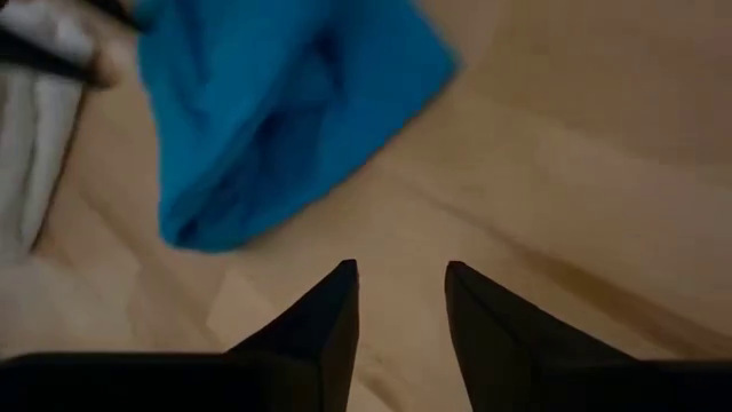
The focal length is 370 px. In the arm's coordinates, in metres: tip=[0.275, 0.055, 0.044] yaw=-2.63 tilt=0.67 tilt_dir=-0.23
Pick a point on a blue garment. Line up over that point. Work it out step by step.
Blue garment: at (287, 104)
Going straight down, the gripper lands at: (459, 260)
Gap right in the picture ≈ -0.071 m
Gap up in the picture ≈ 0.071 m
Picture right, in the arm's axes = (cos(yaw), sin(yaw)) = (cos(-2.63), sin(-2.63)) = (-0.872, -0.490)
Picture up, in the arm's axes = (-sin(yaw), cos(yaw)) = (0.490, -0.872)
Move = gap right × picture right + gap up × picture up = -0.071 × (-0.872, -0.490) + 0.071 × (0.490, -0.872) = (0.097, -0.027) m
Target = tip + move = (0.275, 0.055) + (0.097, -0.027) = (0.372, 0.028) m
Distance to move = √(0.097² + (-0.027)²) = 0.101 m
Lined up already (within 0.02 m)? 0.101 ≥ 0.02, so no
